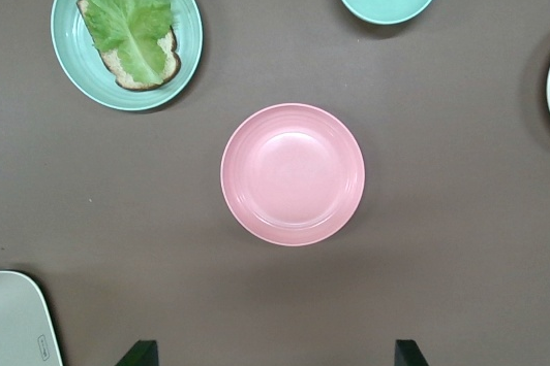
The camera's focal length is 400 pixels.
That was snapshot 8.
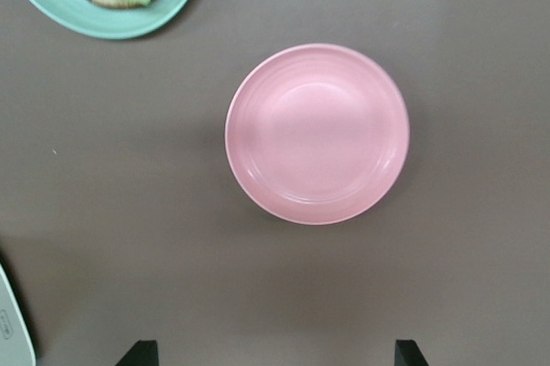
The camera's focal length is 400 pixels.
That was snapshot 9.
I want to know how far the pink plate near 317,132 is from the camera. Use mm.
451 mm
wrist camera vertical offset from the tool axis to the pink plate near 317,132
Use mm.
111 mm up
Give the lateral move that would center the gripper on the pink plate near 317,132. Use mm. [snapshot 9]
26 mm to the right
